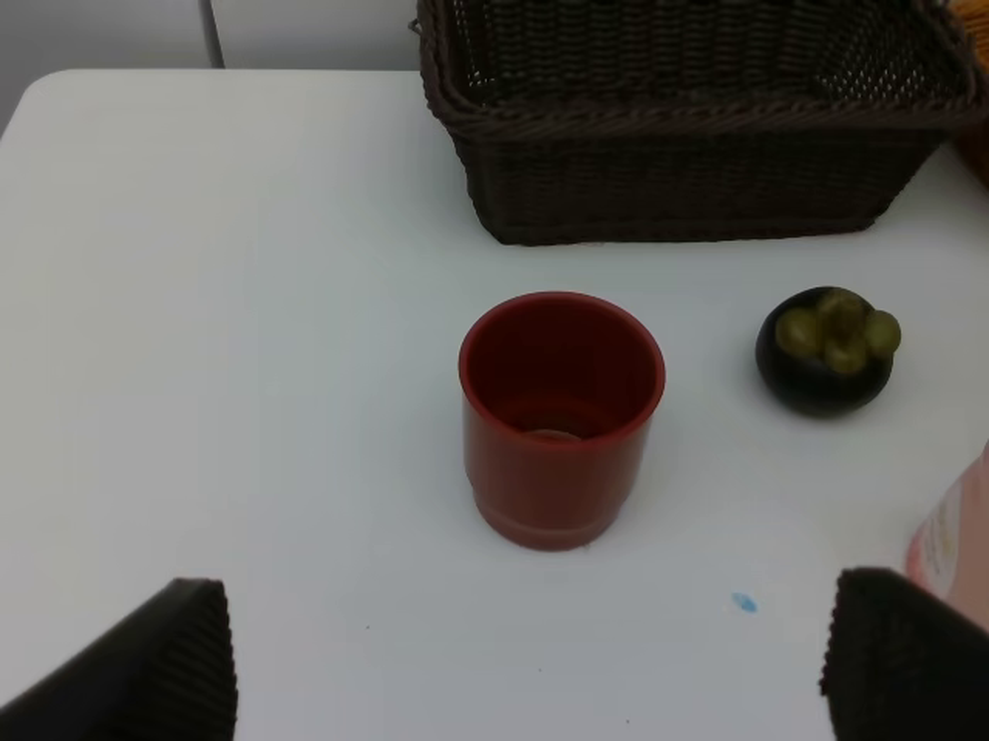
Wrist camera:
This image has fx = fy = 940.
**the red cup located at (561, 369), width
Reply in plain English.**
The physical width of the red cup located at (561, 369) comes out to 73 mm.

**Next: overall length of the red cup located at (561, 369). Reply in plain English.**
The estimate for the length of the red cup located at (561, 369) is 110 mm.

**what is distance between the red cup located at (561, 369) and the dark basket located at (603, 119)
Reply in plain English.**
The straight-line distance between the red cup located at (561, 369) and the dark basket located at (603, 119) is 124 mm.

